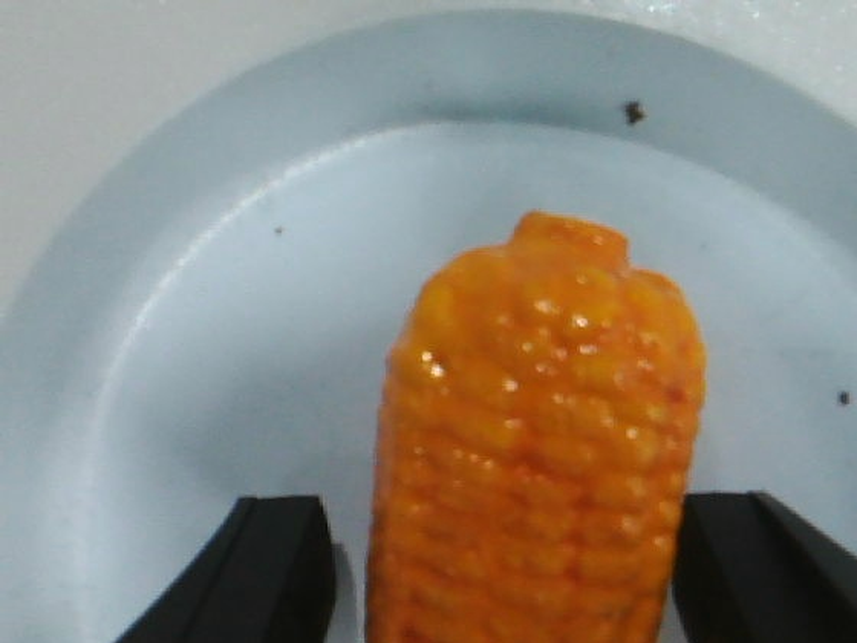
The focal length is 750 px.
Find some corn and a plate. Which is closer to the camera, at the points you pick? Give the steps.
Corn: at (545, 383), depth ≈ 9.5 cm
Plate: at (199, 332), depth ≈ 14.3 cm
Depths: 9.5 < 14.3
Answer: corn
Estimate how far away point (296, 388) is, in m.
0.140
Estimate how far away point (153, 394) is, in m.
0.143
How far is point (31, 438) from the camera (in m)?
0.140
